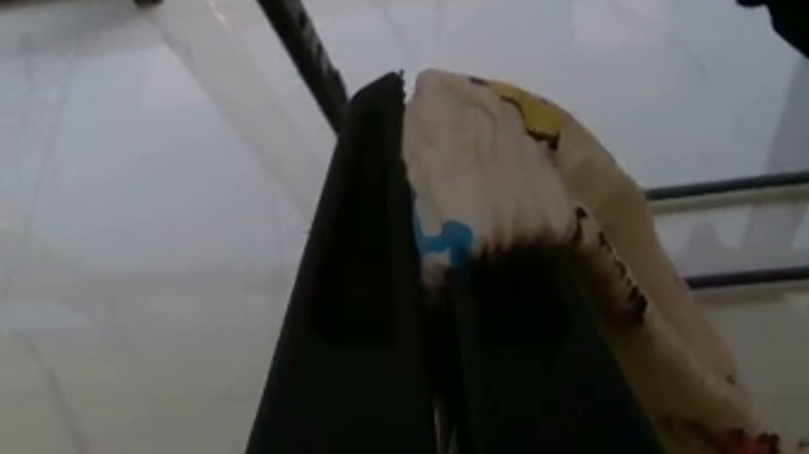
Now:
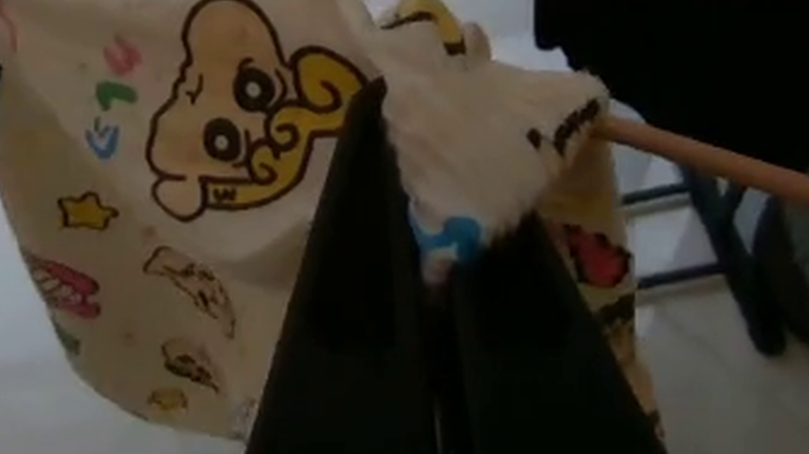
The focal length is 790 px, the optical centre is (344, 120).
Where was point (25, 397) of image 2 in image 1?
[179, 316]
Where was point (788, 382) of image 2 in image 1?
out of view
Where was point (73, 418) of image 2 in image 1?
[223, 342]
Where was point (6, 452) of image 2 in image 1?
[160, 366]
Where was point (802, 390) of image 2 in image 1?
out of view
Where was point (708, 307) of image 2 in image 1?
out of view
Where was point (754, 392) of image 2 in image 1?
out of view
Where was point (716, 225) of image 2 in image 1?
out of view
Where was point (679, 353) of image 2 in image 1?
out of view
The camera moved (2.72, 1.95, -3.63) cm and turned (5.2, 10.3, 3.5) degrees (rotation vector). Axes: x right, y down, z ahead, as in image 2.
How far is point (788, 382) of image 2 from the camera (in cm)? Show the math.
Match in image 1: out of view, so can't triangulate
Depth by eye ≈ 95.5 cm
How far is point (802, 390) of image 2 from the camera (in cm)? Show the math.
Match in image 1: out of view, so can't triangulate
Depth by eye ≈ 94.9 cm
